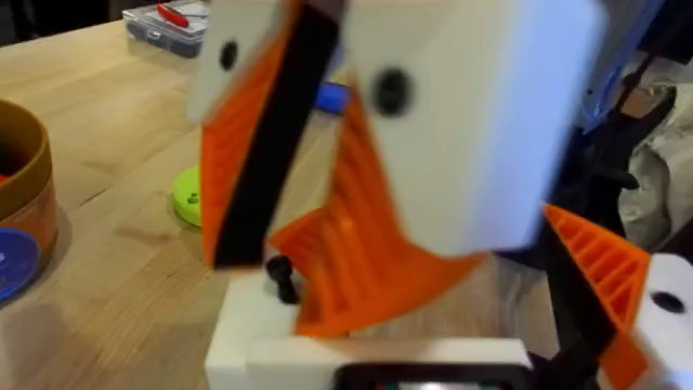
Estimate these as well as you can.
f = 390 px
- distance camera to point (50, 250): 30 cm
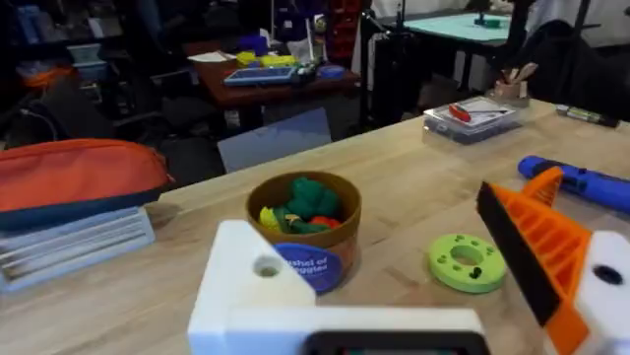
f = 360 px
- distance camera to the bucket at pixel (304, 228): 40 cm
